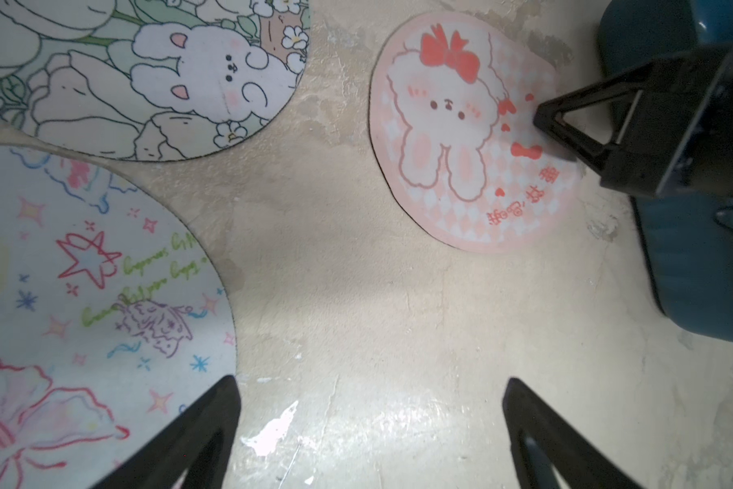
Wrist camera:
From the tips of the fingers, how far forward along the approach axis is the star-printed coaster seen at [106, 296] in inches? Along the tool axis, the star-printed coaster seen at [106, 296] sits beyond the tool tip by 1.5 inches.
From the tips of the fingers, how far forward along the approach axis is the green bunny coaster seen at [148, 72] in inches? Along the tool axis, the green bunny coaster seen at [148, 72] sits beyond the tool tip by 3.7 inches.
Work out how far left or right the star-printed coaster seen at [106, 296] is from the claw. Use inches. The side-to-side move that centers the gripper on the star-printed coaster seen at [106, 296] is 4.9 inches left.
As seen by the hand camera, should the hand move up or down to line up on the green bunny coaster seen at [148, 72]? In the camera picture, the vertical way to aim at the green bunny coaster seen at [148, 72] is up.
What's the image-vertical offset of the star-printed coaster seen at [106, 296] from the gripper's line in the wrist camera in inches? On the wrist cam picture, the star-printed coaster seen at [106, 296] is away from where the fingers aim, vertically, by 0.4 inches up.
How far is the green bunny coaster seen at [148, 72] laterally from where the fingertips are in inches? The lateral move that lines the hand up with the green bunny coaster seen at [148, 72] is 4.5 inches left.
